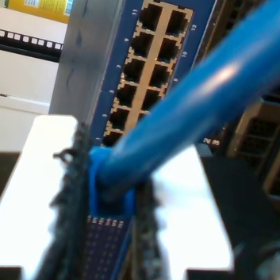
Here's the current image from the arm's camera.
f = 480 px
Camera distance of the point at <73, 166>, in centimeters? Answer in a sentence.
=> Measured from the camera, the point at <73, 166> is 8.8 centimetres away.
What distance separates the point at <229, 12> from the point at <73, 166>, in centimeters? Reply in plain English.
=> Straight-line distance, the point at <229, 12> to the point at <73, 166>: 17.4 centimetres.
How much distance separates the camera from the point at <217, 250>, in centimeters? Answer in a sentence.
=> The z-distance from the camera to the point at <217, 250> is 6.9 centimetres.
From the camera, how far is the point at <194, 51>, in centimeters? Answer in a sentence.
=> The point at <194, 51> sits 25.1 centimetres from the camera.
How far back from the lens is the point at <33, 7>, in centimeters? Answer in a sentence.
=> In camera coordinates, the point at <33, 7> has a depth of 69.6 centimetres.
